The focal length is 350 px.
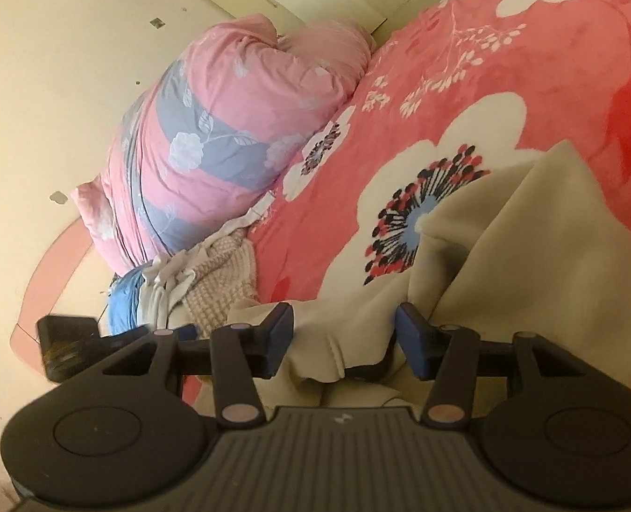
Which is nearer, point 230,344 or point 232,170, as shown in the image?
point 230,344

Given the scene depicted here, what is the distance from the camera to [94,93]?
144.1 cm

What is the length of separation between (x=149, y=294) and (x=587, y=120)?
67.7cm

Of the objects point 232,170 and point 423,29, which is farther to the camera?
point 232,170

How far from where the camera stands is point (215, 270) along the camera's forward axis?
0.609 m

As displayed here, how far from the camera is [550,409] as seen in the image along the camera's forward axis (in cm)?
5.0

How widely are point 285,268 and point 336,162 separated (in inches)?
7.50

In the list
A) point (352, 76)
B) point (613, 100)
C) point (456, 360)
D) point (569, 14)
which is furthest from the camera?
point (352, 76)

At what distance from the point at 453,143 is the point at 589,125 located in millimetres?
128

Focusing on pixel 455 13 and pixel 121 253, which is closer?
pixel 455 13

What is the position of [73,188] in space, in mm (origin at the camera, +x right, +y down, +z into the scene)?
(-1144, -295, 1325)

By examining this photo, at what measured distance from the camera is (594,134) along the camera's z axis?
0.131 meters

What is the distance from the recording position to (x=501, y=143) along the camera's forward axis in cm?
20.1

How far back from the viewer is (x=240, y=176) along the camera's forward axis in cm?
84.2

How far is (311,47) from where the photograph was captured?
0.826 metres

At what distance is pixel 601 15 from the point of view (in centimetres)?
15.1

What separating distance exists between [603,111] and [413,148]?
19.7 centimetres

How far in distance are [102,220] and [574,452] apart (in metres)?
1.191

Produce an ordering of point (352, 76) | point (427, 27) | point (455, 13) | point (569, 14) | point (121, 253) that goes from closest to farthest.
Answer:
point (569, 14) < point (455, 13) < point (427, 27) < point (352, 76) < point (121, 253)

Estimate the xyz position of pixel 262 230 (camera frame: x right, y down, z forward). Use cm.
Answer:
(-10.5, -4.9, 68.5)

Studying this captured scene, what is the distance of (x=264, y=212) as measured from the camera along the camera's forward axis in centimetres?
76.7

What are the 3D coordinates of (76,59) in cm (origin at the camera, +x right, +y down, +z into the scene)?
(-138.8, -106.8, 139.0)

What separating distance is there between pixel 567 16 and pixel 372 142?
0.284 metres
